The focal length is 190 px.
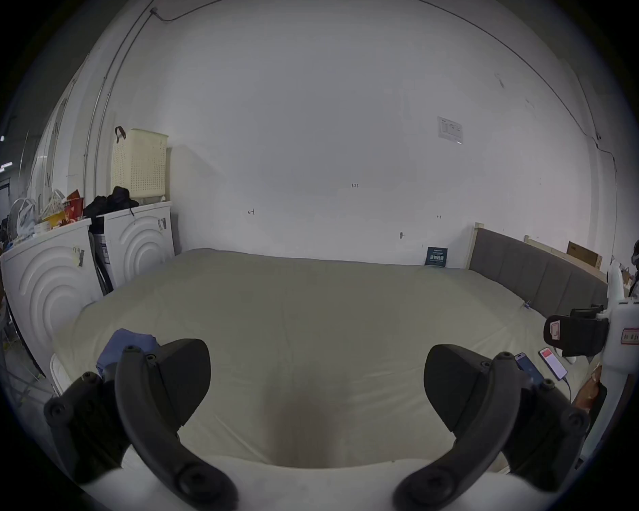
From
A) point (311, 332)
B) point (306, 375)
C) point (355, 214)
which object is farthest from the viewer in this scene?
point (355, 214)

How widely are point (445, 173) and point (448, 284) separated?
2.081ft

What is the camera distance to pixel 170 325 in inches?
16.09

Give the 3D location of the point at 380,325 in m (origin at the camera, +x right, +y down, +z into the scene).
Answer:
(0.172, 0.199, 0.507)

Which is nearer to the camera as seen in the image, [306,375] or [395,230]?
[306,375]

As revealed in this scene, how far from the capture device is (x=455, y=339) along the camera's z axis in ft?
1.423

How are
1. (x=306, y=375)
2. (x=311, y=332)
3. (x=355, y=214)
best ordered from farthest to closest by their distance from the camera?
(x=355, y=214) → (x=311, y=332) → (x=306, y=375)

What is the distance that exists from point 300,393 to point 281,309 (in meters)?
0.284

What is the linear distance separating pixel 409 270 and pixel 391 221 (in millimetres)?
283

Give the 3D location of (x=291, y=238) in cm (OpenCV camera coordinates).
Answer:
(-15.6, -9.4, 108.2)

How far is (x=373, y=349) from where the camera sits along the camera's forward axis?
16.63 inches

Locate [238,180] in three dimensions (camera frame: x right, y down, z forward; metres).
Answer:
(-0.474, -0.444, 1.020)

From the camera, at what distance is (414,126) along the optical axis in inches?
32.47

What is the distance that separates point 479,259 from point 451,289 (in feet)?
1.264

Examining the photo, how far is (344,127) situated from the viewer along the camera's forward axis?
0.869 meters

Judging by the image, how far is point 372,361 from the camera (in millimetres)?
386

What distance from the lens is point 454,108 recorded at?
2.459ft

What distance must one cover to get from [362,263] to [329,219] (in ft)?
0.971

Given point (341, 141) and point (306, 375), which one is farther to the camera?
point (341, 141)

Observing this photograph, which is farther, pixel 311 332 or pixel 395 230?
pixel 395 230

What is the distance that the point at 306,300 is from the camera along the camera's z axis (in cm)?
61.9

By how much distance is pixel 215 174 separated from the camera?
3.212 feet

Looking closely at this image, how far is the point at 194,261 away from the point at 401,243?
3.699 feet
